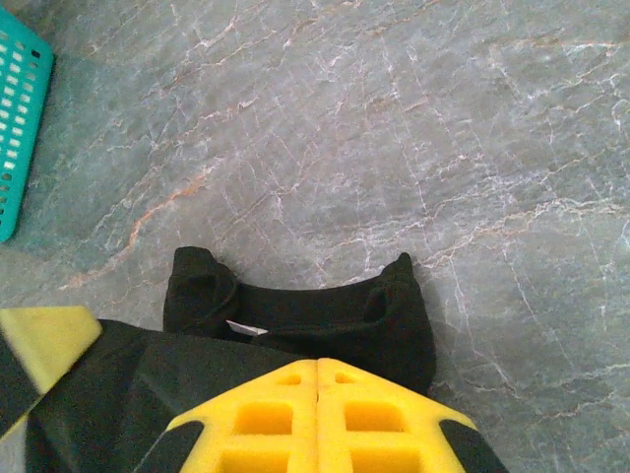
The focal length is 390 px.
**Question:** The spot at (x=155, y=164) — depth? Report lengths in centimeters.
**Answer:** 27.6 cm

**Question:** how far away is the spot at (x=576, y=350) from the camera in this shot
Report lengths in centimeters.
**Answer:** 14.1 cm

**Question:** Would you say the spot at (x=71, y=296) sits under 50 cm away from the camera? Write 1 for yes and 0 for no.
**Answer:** 1

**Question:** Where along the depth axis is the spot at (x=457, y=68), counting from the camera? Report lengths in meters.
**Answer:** 0.178 m

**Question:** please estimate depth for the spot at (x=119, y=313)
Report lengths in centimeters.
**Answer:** 27.2 cm

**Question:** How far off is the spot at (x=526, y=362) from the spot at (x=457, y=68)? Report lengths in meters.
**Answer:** 0.131 m

